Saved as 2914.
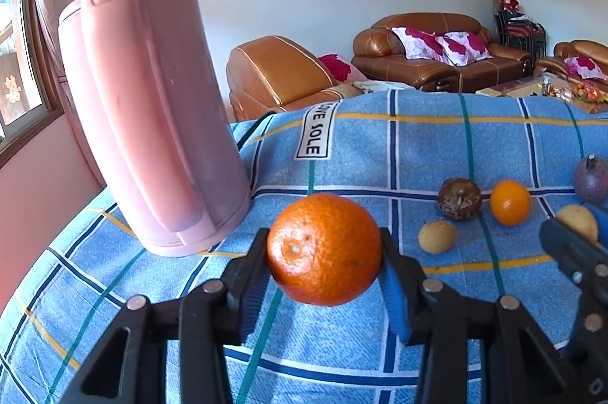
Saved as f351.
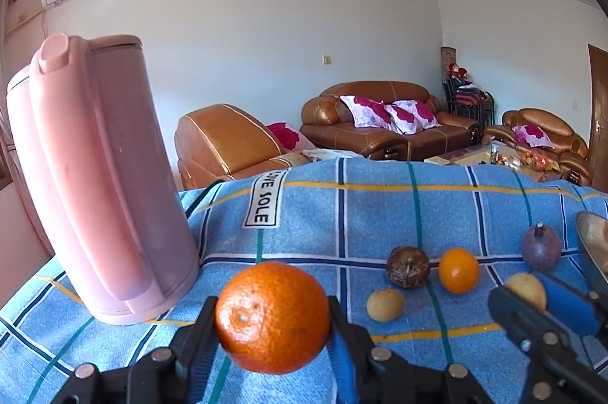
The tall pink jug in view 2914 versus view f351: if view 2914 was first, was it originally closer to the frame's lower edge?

no

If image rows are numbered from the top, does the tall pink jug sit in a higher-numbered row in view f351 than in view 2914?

yes

